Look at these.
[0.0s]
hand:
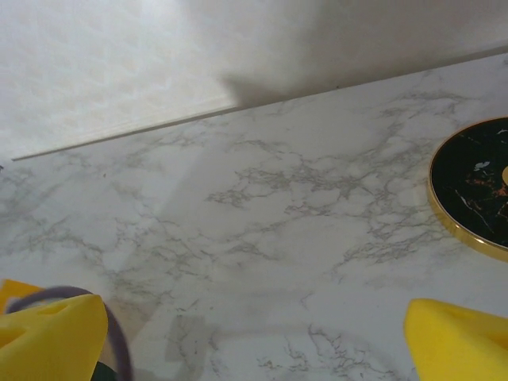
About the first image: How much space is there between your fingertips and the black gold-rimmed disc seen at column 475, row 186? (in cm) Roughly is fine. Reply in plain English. From the fingertips, the distance to the black gold-rimmed disc seen at column 475, row 186 comes to 29 cm.
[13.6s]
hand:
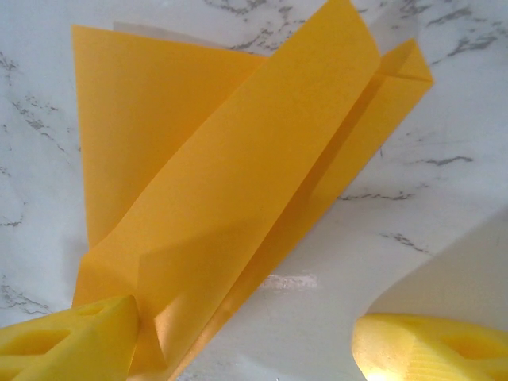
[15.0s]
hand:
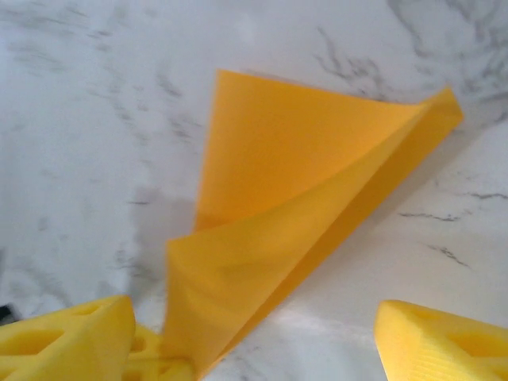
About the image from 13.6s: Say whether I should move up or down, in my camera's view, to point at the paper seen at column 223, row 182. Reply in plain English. Going by the hand-eye camera, the hand must shift toward the paper seen at column 223, row 182 up.
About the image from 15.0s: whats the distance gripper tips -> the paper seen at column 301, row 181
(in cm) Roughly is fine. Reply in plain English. The gap between the jaw tips and the paper seen at column 301, row 181 is about 5 cm.
